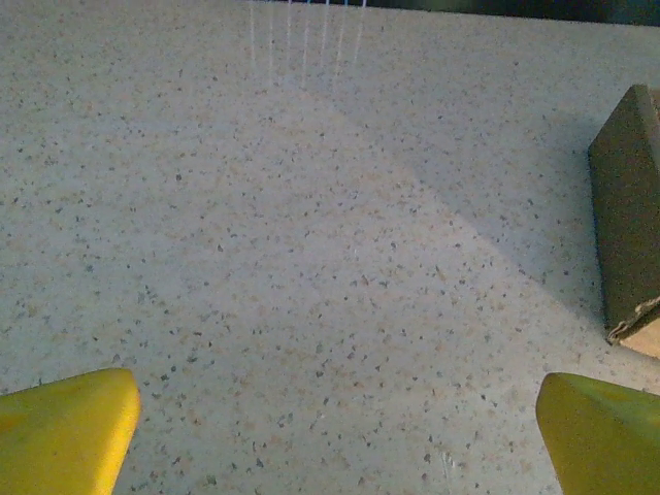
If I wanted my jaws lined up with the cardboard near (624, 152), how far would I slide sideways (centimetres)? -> 16.8 centimetres right
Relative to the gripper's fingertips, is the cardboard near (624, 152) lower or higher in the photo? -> higher
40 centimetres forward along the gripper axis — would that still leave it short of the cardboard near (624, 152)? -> no
